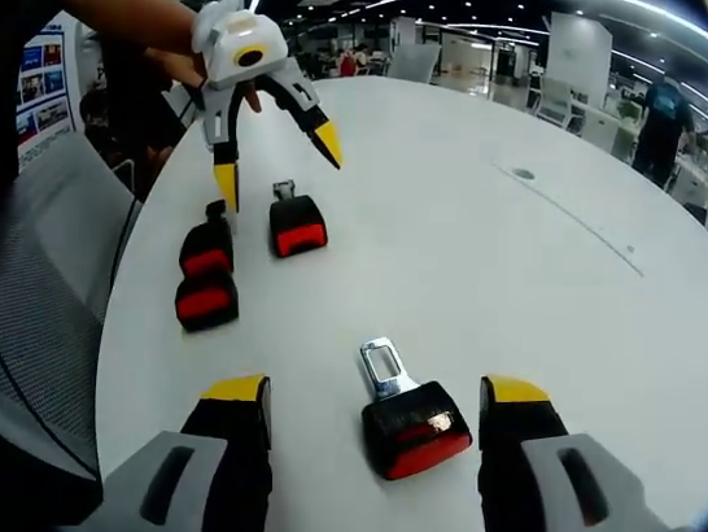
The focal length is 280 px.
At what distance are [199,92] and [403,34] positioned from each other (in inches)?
263.81

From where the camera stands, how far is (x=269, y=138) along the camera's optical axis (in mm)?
560

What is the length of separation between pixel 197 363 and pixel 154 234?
23.9 centimetres

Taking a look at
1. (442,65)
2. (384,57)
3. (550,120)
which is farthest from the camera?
(442,65)

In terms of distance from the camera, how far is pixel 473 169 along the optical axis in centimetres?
38.7

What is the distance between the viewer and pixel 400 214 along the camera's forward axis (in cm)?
29.7

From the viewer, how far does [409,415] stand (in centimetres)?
11.9

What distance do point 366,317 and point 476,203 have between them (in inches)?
8.46

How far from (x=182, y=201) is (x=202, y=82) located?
21.6cm

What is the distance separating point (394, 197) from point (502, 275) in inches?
6.37

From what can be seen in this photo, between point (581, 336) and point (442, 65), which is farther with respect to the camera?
point (442, 65)

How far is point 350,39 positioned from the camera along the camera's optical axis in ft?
15.456

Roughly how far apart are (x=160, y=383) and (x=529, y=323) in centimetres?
29.1

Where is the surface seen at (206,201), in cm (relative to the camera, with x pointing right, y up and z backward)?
(-21.7, 9.3, -35.5)

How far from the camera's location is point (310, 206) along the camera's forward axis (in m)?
0.261

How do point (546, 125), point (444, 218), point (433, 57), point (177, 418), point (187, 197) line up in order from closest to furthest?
point (177, 418)
point (444, 218)
point (187, 197)
point (546, 125)
point (433, 57)

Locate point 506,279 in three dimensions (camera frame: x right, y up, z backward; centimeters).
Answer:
(13.4, -1.3, -21.7)

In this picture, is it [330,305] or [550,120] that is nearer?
[330,305]

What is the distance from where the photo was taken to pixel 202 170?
456 millimetres

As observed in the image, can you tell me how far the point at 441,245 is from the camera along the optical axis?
0.254 meters

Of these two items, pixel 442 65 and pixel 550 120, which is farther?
pixel 442 65

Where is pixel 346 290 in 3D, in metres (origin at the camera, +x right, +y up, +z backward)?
(-0.006, -0.019, -0.221)

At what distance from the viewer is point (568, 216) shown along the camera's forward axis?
0.950 feet
